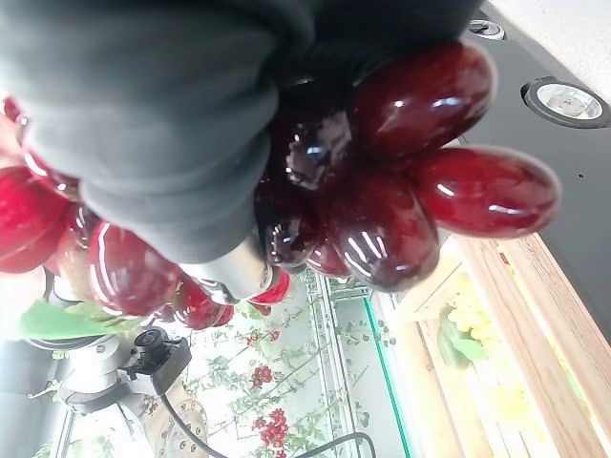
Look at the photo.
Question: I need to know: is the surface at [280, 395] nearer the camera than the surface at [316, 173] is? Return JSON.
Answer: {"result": false}

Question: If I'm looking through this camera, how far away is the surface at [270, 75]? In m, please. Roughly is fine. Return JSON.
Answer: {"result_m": 0.07}

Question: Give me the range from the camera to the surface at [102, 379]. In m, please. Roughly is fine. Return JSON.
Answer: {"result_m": 0.26}

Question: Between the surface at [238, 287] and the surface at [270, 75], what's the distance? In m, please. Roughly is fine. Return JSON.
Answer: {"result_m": 0.06}

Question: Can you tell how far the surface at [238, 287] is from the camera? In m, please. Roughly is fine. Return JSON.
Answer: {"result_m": 0.09}

